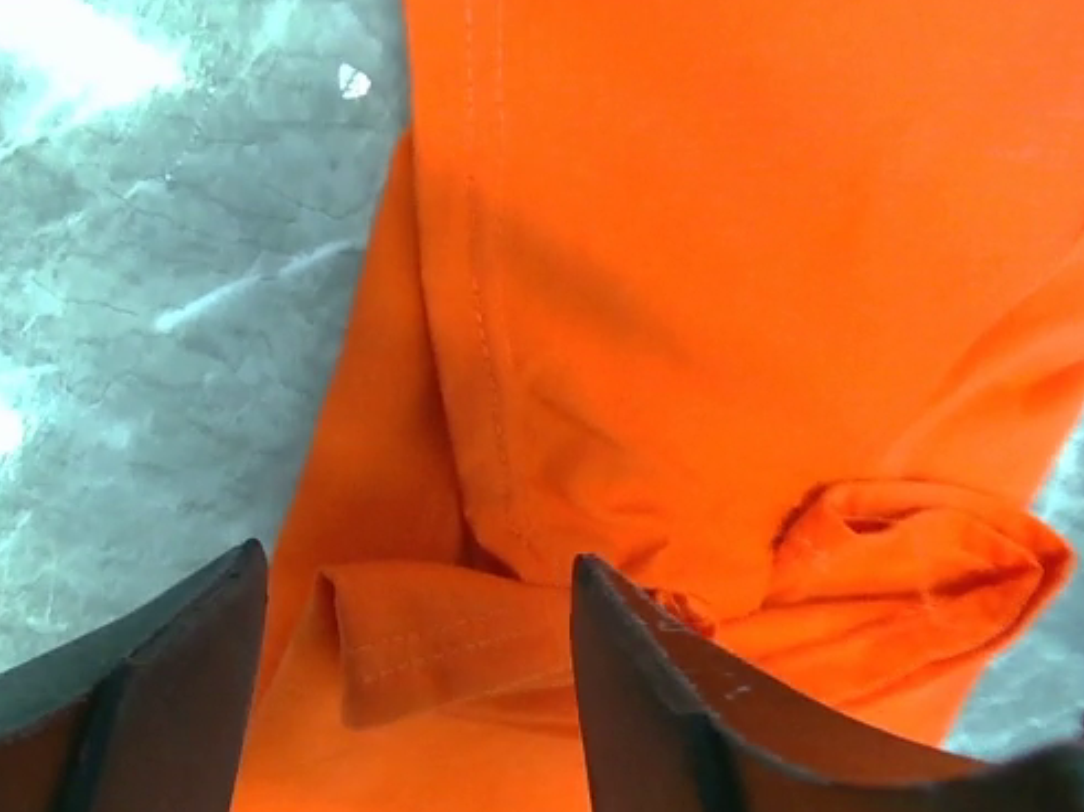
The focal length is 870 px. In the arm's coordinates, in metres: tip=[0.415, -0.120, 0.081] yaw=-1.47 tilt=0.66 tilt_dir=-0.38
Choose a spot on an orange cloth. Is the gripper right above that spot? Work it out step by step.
Orange cloth: at (767, 241)
Spot straight below the gripper: (342, 472)
Gap right in the image ≈ 0.103 m
Gap up in the image ≈ 0.052 m
Image right, in the arm's axes = (cos(yaw), sin(yaw)) = (cos(-1.47), sin(-1.47)) = (0.101, -0.995)
Image up, in the arm's axes = (-sin(yaw), cos(yaw)) = (0.995, 0.101)
Move = gap right × image right + gap up × image up = 0.103 × (0.101, -0.995) + 0.052 × (0.995, 0.101) = (0.062, -0.097) m
New position = tip + move = (0.415, -0.120) + (0.062, -0.097) = (0.477, -0.217) m
Length of the move = √(0.062² + (-0.097)²) = 0.115 m
Lined up (within 0.02 m)? 0.115 ≥ 0.02, so no
